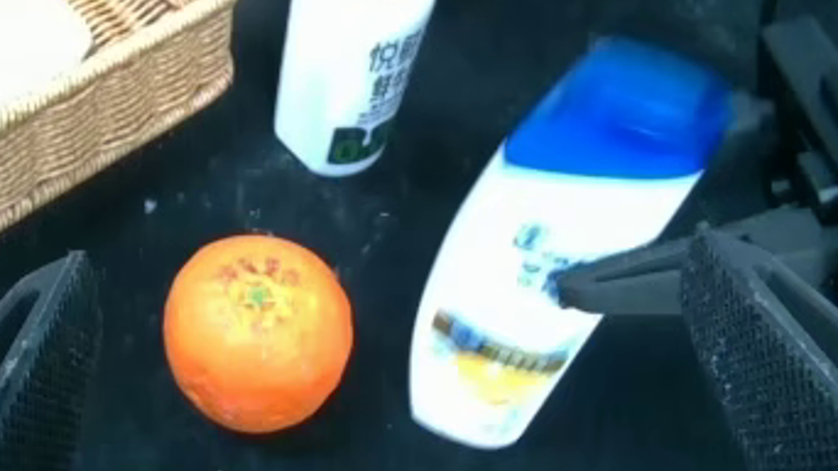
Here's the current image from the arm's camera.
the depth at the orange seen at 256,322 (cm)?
27.5 cm
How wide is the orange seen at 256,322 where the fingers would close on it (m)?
0.067 m
